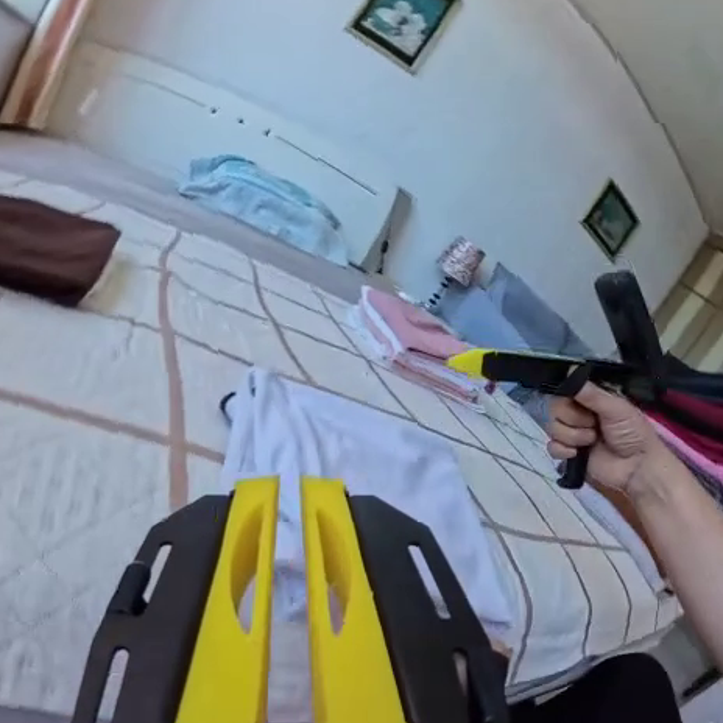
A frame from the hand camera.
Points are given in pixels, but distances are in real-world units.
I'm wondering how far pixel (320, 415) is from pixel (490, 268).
Roughly 296 centimeters
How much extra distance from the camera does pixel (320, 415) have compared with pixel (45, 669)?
Roughly 33 centimeters
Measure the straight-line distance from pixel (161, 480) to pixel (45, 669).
Roughly 15 centimeters
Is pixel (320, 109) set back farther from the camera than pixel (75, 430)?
Yes
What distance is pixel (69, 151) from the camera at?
Roughly 149 centimeters
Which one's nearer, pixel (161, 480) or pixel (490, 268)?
Pixel (161, 480)
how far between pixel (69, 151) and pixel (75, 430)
Roughly 183 centimeters
